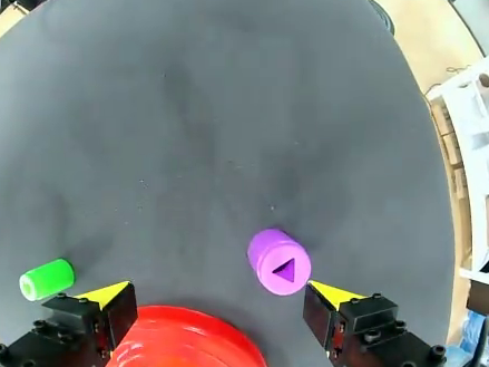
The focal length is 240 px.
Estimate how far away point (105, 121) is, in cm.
17.6
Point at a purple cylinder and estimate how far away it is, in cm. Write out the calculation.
Position in the image: (280, 261)
Edge pixels: (257, 275), (301, 246)
Size in the image = √((301 − 257)² + (275 − 246)²) = 53 px
True size ≈ 2.8 cm
Distance = focal length × true size ÷ size in the image = 240 × 2.8 ÷ 53 = 12.7 cm
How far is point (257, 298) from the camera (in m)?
0.172
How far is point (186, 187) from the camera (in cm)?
17.4
